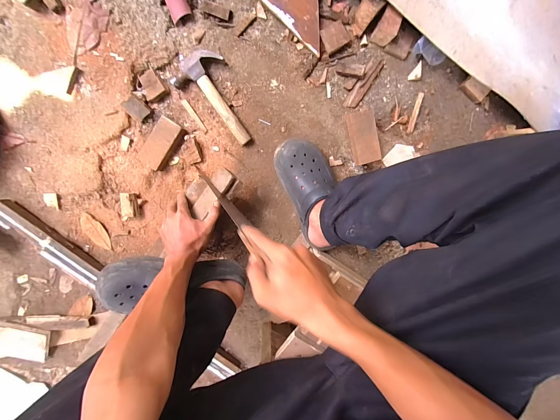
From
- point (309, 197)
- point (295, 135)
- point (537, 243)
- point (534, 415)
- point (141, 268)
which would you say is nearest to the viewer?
point (537, 243)

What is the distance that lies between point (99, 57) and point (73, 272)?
1.660 feet

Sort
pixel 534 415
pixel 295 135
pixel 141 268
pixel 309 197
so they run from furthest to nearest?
pixel 534 415
pixel 295 135
pixel 309 197
pixel 141 268

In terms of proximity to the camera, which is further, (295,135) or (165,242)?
(295,135)

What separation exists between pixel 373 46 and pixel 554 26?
40.9 cm

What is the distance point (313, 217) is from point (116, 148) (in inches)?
19.76

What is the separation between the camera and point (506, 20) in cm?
56.6

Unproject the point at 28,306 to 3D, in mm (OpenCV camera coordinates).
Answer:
(-646, 248, 679)

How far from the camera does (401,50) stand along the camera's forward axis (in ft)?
1.98

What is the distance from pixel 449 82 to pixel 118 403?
0.83 m

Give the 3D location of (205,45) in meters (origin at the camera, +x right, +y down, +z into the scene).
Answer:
(-0.167, -0.369, 0.593)

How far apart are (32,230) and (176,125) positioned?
41.3 centimetres

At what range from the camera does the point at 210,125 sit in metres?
0.64

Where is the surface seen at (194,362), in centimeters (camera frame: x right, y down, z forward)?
(-12.5, 22.5, 38.8)

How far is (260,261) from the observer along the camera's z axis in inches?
13.14

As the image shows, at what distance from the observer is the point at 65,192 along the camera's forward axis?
640 millimetres

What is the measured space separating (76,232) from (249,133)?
497 mm

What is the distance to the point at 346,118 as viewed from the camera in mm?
629

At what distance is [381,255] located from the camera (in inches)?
27.42

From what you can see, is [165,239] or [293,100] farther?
[293,100]

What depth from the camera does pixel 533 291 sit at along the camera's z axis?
0.25m

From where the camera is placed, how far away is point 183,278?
42.9 cm

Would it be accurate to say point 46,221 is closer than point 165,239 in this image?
No
